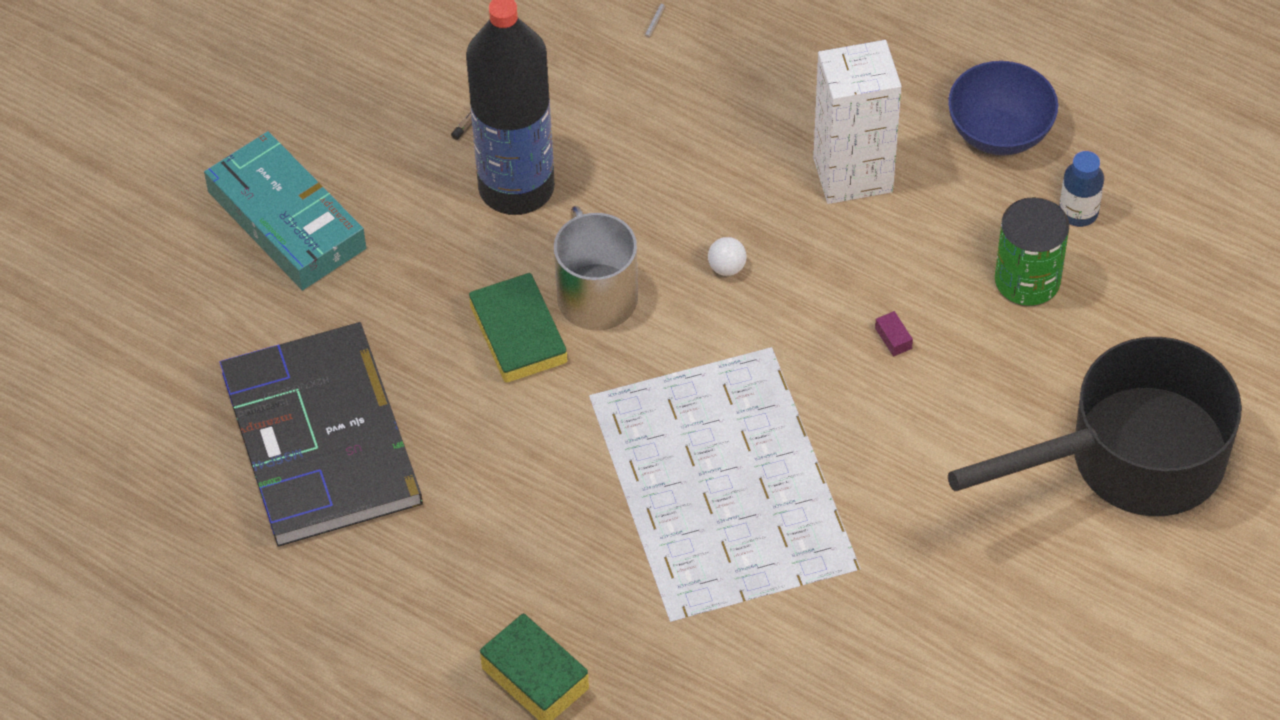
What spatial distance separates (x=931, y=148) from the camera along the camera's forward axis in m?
3.79

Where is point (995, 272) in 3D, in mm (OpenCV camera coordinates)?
(395, -97, 3674)

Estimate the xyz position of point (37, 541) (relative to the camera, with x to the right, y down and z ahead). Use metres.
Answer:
(-0.641, 0.193, 3.517)

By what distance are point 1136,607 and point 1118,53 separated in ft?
2.45

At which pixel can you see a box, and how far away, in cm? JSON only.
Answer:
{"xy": [285, 210], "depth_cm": 370.8}

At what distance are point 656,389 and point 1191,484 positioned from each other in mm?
587

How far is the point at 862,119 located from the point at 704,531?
1.628 feet

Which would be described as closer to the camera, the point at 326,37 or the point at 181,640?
the point at 181,640

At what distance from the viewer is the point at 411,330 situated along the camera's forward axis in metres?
3.66

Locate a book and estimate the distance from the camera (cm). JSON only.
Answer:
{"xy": [320, 434], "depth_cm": 355.9}

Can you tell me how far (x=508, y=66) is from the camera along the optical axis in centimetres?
354.8

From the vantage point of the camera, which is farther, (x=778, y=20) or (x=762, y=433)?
(x=778, y=20)

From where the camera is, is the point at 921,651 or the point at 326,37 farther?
the point at 326,37

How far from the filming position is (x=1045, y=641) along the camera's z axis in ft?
11.25

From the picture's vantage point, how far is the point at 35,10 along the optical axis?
12.900 ft

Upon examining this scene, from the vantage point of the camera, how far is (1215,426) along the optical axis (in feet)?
11.71

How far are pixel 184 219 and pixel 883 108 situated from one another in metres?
0.80

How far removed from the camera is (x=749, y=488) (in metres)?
3.54

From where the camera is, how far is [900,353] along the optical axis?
11.924ft
